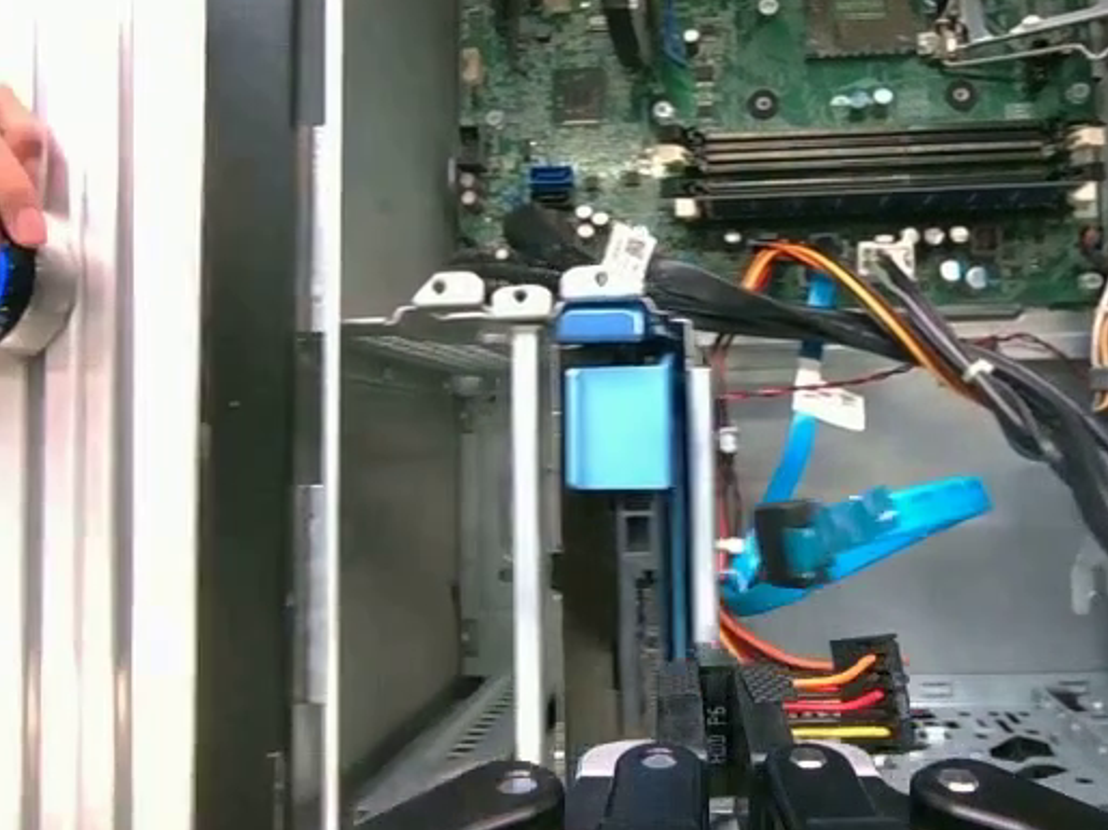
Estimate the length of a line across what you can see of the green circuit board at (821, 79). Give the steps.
Actual span ≈ 23.9 cm
Edges: (462, 79), (1089, 79)
Span in the image = 1089 - 462 = 627 px
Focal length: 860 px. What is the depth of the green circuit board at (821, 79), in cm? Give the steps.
Depth = focal length * actual span / span in the image = 860 * 23.9 / 627 = 32.8 cm
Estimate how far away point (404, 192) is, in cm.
26.6
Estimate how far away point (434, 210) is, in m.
0.30
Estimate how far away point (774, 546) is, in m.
0.21
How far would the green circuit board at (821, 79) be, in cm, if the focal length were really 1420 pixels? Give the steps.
Depth = focal length * actual span / span in the image = 1420 * 23.9 / 627 = 54.1 cm
